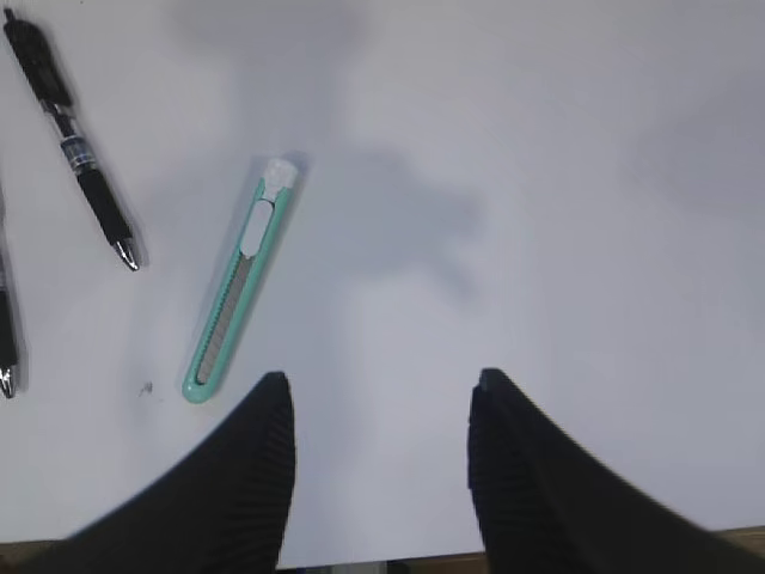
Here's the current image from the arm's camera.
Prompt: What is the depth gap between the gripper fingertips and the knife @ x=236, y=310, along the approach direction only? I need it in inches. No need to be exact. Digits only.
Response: 6

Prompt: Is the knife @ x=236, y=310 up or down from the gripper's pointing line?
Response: down

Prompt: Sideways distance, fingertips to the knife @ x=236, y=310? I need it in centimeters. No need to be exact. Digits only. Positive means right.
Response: -7

